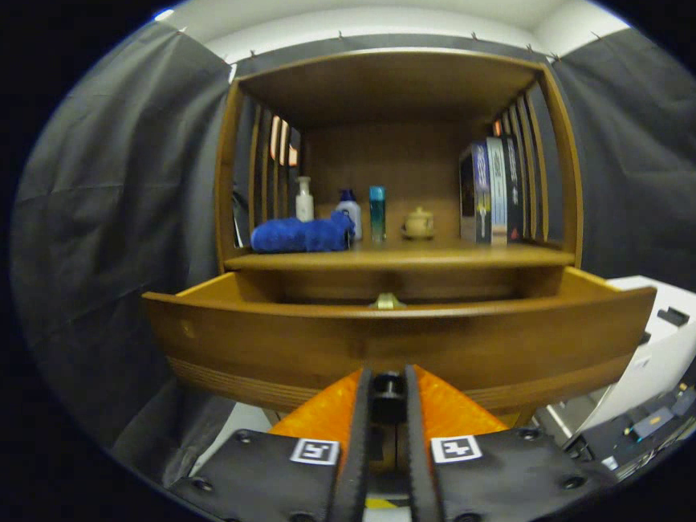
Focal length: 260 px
### Ranking the drawer at pixel <397, 342> and the blue cloth at pixel <302, 234> by distance from the camera, which comes out farther?
Probably the blue cloth.

### At what distance from the camera does the white bottle at pixel <304, 199> appear?
About 649 millimetres from the camera.

### At what distance from the camera does the small teapot at pixel <420, 224> appear?
That's 605 millimetres.

### the teal can at pixel <376, 214> vs point <482, 299>, which is further away
Looks like the teal can at pixel <376, 214>.

### From where the camera stands, is point <209, 256> or point <474, 348> closer?
Point <474, 348>.

### Give me the range from the camera to point <331, 227>.
Depth: 445 millimetres.

### Checking: how far is point <562, 378> from my camera right now?
132 millimetres, roughly.

